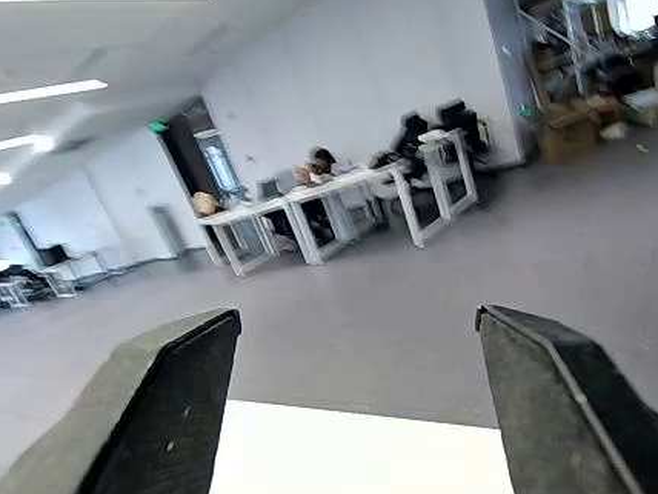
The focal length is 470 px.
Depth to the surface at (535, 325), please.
Roughly 0.078 meters.
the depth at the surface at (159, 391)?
Roughly 0.067 meters.
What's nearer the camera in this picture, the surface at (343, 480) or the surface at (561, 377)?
The surface at (561, 377).
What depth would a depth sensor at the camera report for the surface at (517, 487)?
Roughly 0.081 meters.
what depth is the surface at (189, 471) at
Roughly 0.074 meters.
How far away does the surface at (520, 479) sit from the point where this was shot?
Roughly 0.078 meters.
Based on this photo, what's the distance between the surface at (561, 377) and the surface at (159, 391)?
Roughly 0.057 meters.
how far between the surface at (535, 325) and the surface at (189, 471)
Roughly 0.063 meters.
